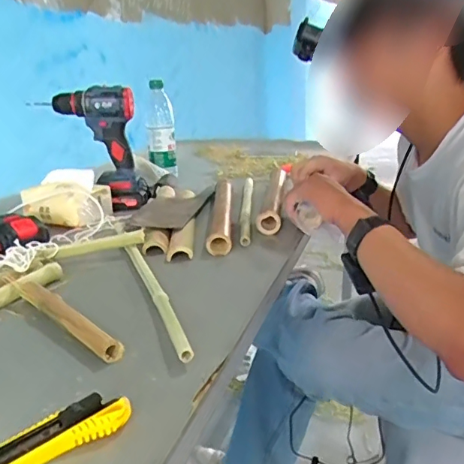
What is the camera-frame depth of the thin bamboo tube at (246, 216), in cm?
90.1
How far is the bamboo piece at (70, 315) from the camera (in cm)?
52.6
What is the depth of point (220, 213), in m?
0.810
